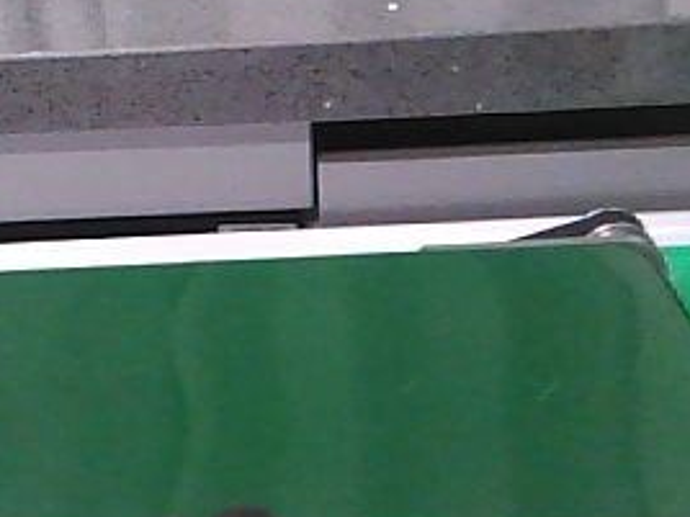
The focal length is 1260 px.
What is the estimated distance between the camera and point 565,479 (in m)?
0.321

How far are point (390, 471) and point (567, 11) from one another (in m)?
0.339

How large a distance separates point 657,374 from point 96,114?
1.048 ft

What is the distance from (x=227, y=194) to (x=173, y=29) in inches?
3.34

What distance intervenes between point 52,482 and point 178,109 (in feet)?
0.966

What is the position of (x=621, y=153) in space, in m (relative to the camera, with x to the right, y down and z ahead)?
(0.131, -0.050, 0.621)

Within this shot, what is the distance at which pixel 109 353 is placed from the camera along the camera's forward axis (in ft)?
1.264

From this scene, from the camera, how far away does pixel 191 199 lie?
626mm

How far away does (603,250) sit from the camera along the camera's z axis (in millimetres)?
437

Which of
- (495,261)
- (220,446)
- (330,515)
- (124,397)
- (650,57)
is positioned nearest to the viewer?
(330,515)

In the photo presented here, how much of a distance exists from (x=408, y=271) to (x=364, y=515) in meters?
0.131

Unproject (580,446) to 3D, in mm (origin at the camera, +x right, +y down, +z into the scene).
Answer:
(60, 49, 334)

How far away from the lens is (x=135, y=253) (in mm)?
611

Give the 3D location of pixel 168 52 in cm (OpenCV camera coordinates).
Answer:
(-8.2, -9.5, 57.9)

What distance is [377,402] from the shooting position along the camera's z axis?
0.356m

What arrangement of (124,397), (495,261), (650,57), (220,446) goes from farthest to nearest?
(650,57)
(495,261)
(124,397)
(220,446)

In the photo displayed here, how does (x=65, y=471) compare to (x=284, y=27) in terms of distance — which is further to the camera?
(x=284, y=27)

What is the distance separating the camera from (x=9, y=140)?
60.6cm

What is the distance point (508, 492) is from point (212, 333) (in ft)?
0.386

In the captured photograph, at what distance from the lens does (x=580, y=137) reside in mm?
622

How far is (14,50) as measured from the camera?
1.930 ft

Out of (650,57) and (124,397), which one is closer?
(124,397)

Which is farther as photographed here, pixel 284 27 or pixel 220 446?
pixel 284 27
